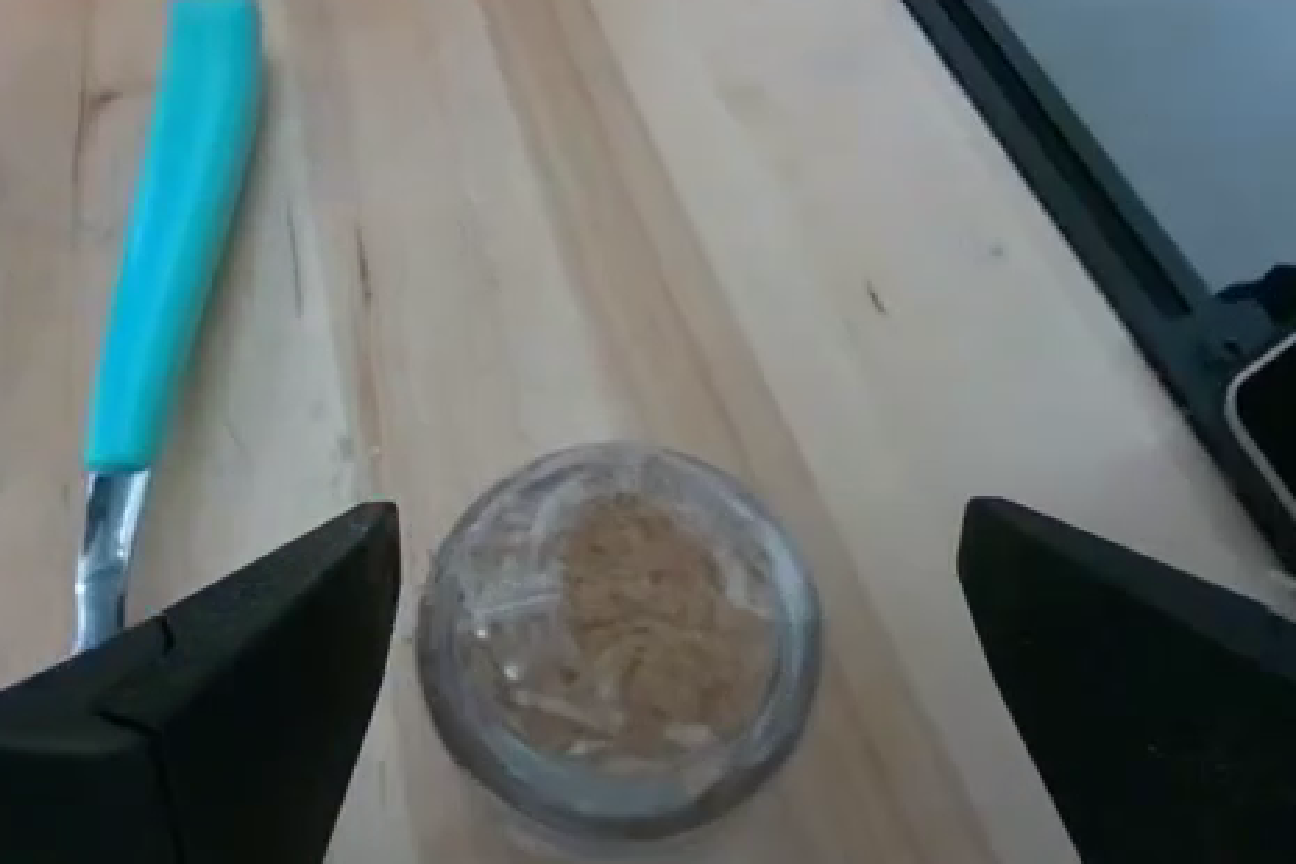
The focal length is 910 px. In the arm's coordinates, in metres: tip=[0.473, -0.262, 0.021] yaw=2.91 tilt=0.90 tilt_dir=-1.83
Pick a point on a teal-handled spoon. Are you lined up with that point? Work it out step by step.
Teal-handled spoon: at (174, 176)
Where the gripper would land if lowered vertically: (659, 614)
Error right in the image ≈ -0.088 m
Error up in the image ≈ 0.079 m
Image right, in the arm's axes = (cos(yaw), sin(yaw)) = (cos(2.91), sin(2.91)) = (-0.973, 0.230)
Image up, in the arm's axes = (-sin(yaw), cos(yaw)) = (-0.230, -0.973)
Move = error right × image right + error up × image up = -0.088 × (-0.973, 0.230) + 0.079 × (-0.230, -0.973) = (0.067, -0.097) m
Target = tip + move = (0.473, -0.262) + (0.067, -0.097) = (0.540, -0.359) m
Length of the move = √(0.067² + (-0.097)²) = 0.118 m
Lined up (within 0.02 m)? 0.118 ≥ 0.02, so no
